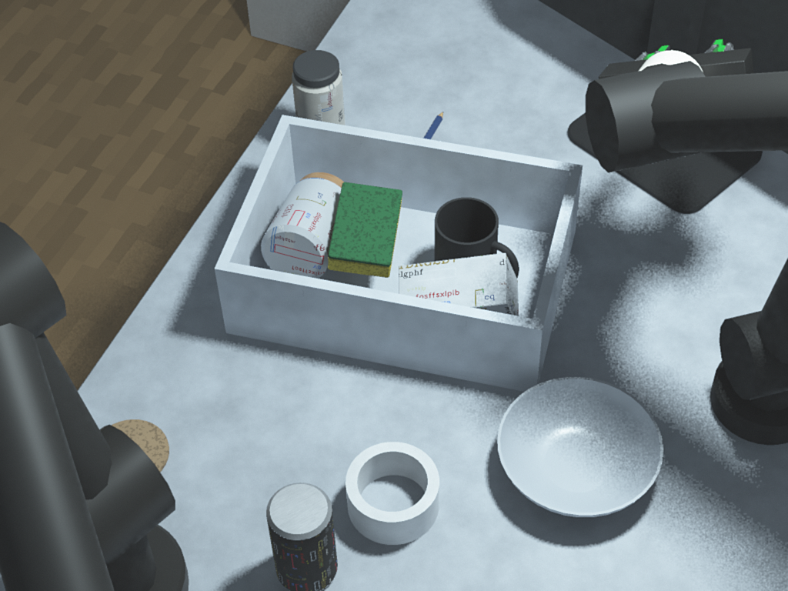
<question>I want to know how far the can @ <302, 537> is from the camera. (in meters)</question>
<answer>1.43 m</answer>
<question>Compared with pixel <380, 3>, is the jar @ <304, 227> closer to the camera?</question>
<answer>yes</answer>
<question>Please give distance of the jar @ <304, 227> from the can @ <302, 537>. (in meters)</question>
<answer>0.41 m</answer>
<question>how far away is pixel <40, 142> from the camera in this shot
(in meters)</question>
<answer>3.12 m</answer>
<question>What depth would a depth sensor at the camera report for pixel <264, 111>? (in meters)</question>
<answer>3.17 m</answer>
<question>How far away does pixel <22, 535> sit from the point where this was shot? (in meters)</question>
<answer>1.18 m</answer>
